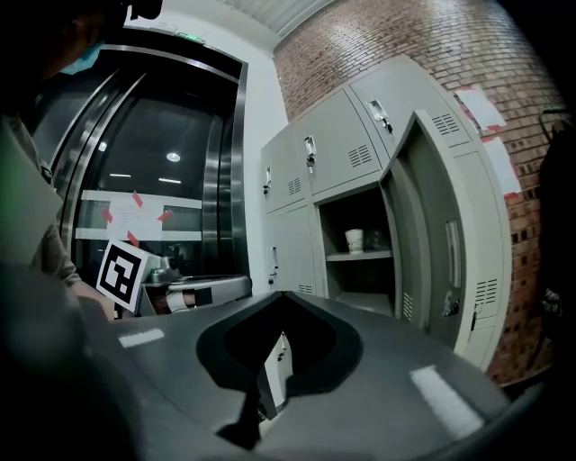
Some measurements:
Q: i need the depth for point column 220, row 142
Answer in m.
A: ~0.848 m.
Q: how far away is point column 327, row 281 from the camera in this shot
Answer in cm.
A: ~47.9 cm.
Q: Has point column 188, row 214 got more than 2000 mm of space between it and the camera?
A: No.
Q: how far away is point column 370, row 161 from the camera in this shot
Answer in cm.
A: ~36.0 cm.
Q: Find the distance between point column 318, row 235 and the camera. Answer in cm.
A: ~49.9 cm.
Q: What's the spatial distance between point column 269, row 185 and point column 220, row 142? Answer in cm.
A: ~57.9 cm.
